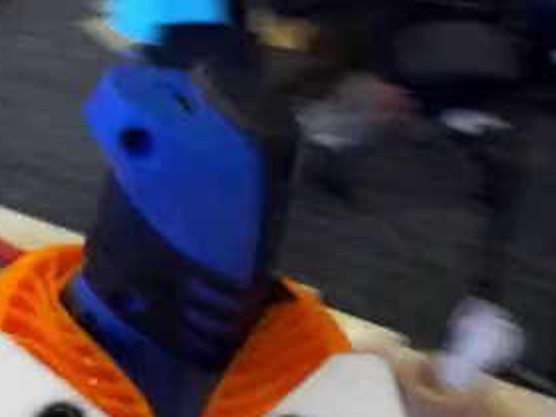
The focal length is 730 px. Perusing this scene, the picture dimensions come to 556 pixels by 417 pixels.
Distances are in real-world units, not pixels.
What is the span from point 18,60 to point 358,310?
98.99 inches

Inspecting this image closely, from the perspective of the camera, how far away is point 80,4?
450.2cm

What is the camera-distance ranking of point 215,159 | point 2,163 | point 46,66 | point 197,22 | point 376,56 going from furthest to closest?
point 46,66, point 2,163, point 376,56, point 197,22, point 215,159

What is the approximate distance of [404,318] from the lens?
209.0 cm

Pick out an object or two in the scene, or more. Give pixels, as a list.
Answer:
- screwdriver (191,213)

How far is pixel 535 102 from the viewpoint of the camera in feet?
10.908

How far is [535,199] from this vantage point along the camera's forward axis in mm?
2651

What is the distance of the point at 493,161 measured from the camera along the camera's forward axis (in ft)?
9.031

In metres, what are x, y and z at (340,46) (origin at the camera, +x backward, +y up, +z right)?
(-2.953, 0.637, 0.237)

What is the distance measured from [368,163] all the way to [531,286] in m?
0.815

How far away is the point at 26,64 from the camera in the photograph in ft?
12.065

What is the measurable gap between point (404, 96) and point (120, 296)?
3.027 meters

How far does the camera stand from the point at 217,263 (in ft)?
0.523

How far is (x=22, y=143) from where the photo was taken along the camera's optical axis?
9.623ft

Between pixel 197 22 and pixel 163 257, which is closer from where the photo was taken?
pixel 163 257

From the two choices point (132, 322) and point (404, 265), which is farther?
point (404, 265)

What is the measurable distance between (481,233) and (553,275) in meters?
0.262

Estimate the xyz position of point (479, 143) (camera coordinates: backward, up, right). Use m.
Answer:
(-2.868, 0.239, 0.739)
